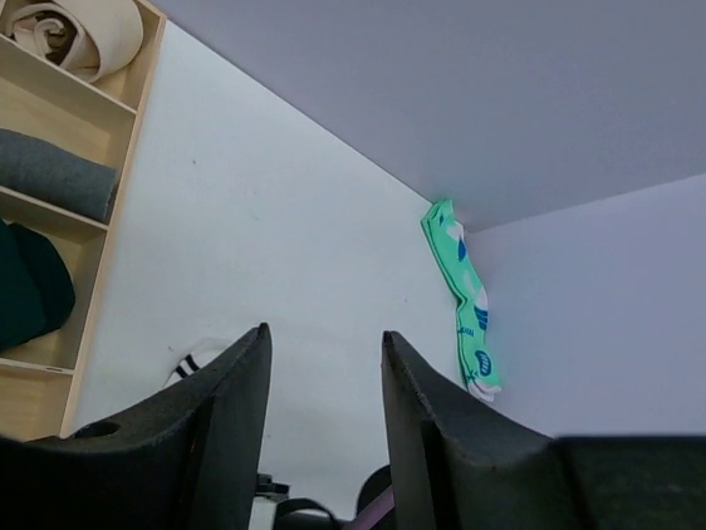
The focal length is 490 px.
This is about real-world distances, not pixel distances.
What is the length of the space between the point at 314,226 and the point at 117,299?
0.279 meters

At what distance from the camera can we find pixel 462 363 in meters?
0.861

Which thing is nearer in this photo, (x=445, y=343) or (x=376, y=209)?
(x=376, y=209)

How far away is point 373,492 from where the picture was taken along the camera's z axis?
0.813ft

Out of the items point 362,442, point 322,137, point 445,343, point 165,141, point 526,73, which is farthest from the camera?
point 445,343

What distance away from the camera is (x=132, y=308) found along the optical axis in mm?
424

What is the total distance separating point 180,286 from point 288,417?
191mm

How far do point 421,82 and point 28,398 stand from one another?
512mm

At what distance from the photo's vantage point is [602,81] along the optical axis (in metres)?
0.582

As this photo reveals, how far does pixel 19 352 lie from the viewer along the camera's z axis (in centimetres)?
34.4

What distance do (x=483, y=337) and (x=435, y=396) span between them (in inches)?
34.26

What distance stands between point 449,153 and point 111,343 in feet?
1.766

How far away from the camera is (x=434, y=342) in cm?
81.8

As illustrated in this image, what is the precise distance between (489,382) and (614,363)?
20.3 cm

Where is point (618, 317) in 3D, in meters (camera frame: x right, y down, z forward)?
(0.434, 0.085, 0.803)

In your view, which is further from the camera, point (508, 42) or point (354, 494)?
point (354, 494)

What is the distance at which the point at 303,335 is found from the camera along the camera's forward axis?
0.582m

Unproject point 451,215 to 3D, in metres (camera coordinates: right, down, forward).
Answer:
(0.179, -0.090, 0.902)

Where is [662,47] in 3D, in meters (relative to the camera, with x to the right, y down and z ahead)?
(0.328, -0.231, 0.528)

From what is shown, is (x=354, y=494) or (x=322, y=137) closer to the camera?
(x=354, y=494)

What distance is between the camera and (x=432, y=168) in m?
0.791

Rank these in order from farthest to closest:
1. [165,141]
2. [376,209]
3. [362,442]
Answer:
1. [376,209]
2. [362,442]
3. [165,141]

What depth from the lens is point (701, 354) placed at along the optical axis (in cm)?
71.7
